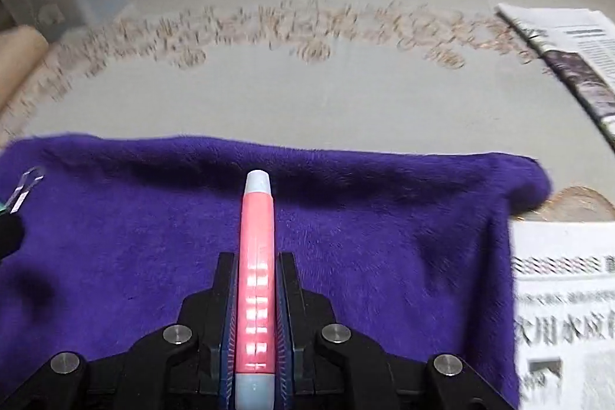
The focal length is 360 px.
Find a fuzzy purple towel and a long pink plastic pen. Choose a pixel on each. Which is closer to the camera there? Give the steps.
Fuzzy purple towel: at (366, 240), depth: about 17.3 cm
Long pink plastic pen: at (258, 288), depth: about 10.0 cm
Depths: 10.0 < 17.3
Closer to the camera: long pink plastic pen
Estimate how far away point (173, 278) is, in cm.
18.2
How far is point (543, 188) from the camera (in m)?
0.145
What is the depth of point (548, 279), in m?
0.139
